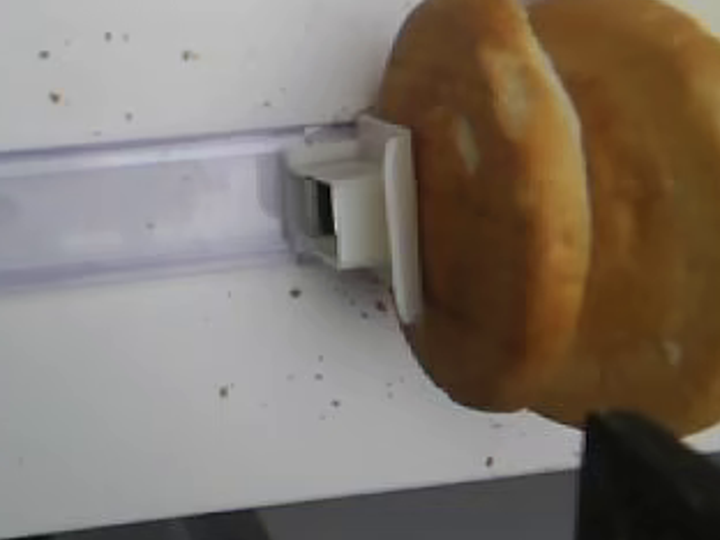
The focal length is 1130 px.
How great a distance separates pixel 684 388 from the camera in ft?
0.75

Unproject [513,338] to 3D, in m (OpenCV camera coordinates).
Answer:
(0.028, 0.012, 0.212)

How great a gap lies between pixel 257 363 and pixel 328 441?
29 mm

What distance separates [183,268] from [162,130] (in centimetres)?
3.5

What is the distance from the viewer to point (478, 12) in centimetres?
21.9

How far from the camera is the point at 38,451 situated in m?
0.28

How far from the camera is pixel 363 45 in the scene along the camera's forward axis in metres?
0.28

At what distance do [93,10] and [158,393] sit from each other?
0.10m

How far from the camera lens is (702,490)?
3.96 inches

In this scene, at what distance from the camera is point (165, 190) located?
272mm

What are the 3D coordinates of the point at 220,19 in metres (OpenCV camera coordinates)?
(-0.033, -0.060, 0.268)

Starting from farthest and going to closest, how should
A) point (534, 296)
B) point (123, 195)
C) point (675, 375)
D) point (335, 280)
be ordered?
point (335, 280) → point (123, 195) → point (675, 375) → point (534, 296)

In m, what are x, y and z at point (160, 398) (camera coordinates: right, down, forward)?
(-0.050, 0.033, 0.283)

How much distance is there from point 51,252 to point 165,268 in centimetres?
2.8

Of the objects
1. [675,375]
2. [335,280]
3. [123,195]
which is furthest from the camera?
[335,280]

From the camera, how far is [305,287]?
11.34 inches

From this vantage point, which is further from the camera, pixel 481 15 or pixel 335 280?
pixel 335 280

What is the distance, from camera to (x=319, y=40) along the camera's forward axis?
10.85 inches

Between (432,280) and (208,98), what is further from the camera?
(208,98)

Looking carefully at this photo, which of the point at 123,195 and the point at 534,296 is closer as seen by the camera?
the point at 534,296

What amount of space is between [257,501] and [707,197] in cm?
14.2

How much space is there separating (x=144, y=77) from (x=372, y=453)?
0.12 meters

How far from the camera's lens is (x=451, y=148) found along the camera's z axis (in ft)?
0.73
